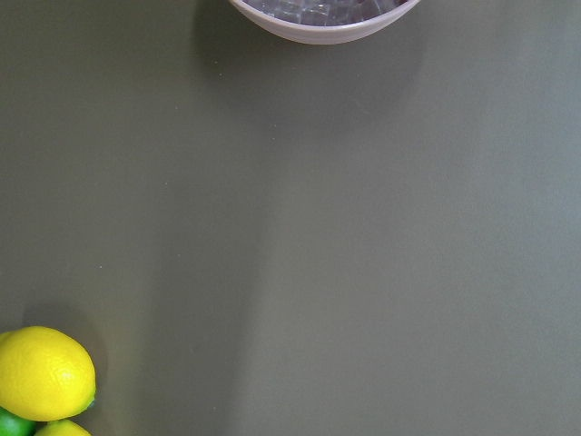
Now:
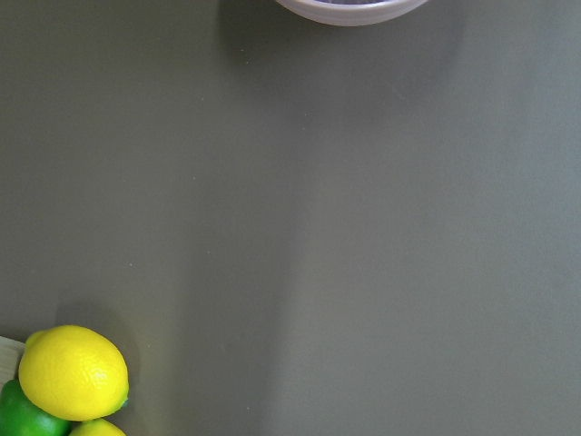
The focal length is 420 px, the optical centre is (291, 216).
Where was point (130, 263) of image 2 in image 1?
[100, 265]
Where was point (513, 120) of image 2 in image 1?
[466, 136]
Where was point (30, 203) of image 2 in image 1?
[0, 205]
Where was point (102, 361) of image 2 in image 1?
[69, 362]
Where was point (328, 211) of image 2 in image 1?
[295, 217]
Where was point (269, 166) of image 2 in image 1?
[239, 174]
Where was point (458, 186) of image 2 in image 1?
[416, 197]
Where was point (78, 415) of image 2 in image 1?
[43, 415]
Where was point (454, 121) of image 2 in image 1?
[413, 136]
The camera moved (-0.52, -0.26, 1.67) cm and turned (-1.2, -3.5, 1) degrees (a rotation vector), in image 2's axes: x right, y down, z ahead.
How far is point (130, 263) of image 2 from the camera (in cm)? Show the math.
Match in image 1: (100, 265)
Lens distortion: small
Corrected for the turn = (100, 265) rotated by (1.2, 3.5, -1) degrees = (131, 258)
Parallax in y = 258 - 263 = -5 px, too small to triangulate
Estimated depth ≈ 36.9 cm
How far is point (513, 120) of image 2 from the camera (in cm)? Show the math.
Match in image 1: (466, 136)
Lens distortion: small
Corrected for the turn = (466, 136) rotated by (1.2, 3.5, -1) degrees = (496, 121)
Parallax in x = 496 - 513 = -17 px
Pixels from centre = 496 - 291 = 205 px
Depth = (focal length * move right - pixels from centre * move ahead) / parallax = (420 * (-0.52) - 205 * 1.67) / (-17) = (-218.4 - 342.35) / (-17) = -560.75 / (-17) = 33.0 cm
